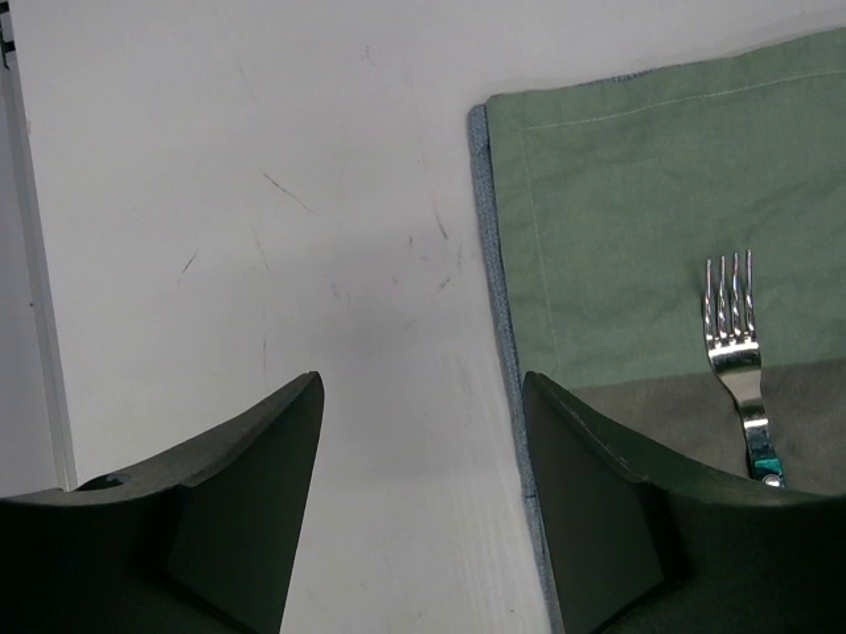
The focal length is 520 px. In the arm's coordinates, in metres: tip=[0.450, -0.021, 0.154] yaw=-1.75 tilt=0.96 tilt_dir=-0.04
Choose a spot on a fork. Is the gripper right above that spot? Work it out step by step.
Fork: pixel (732, 346)
Going straight down, the gripper lands at: (476, 370)
Error right in the picture ≈ 0.129 m
Error up in the picture ≈ 0.012 m
Picture right, in the arm's axes = (cos(yaw), sin(yaw)) = (cos(-1.75), sin(-1.75)) = (-0.178, -0.984)
Picture up, in the arm's axes = (-sin(yaw), cos(yaw)) = (0.984, -0.178)
Move = error right · picture right + error up · picture up = 0.129 · (-0.178, -0.984) + 0.012 · (0.984, -0.178) = (-0.011, -0.129) m
Target = tip + move = (0.450, -0.021) + (-0.011, -0.129) = (0.439, -0.150) m
Distance to move = √((-0.011)² + (-0.129)²) = 0.129 m
Lined up (within 0.02 m)? 0.129 ≥ 0.02, so no
